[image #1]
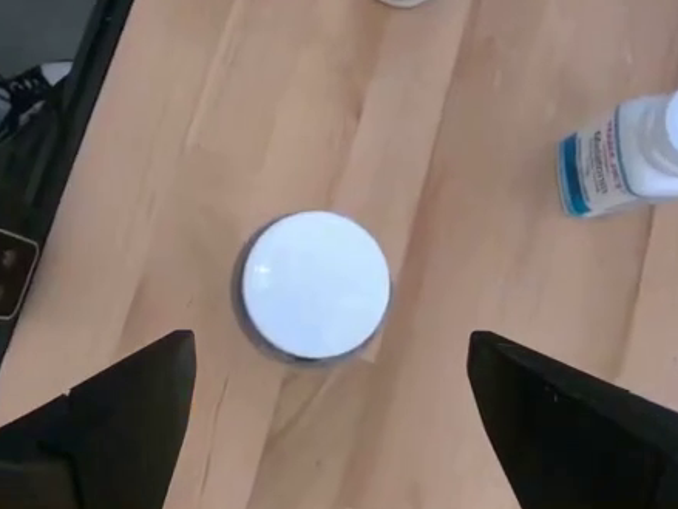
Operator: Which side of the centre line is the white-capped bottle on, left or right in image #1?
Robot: right
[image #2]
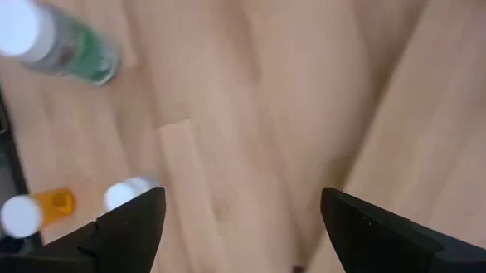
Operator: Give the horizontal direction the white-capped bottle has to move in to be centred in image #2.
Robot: right
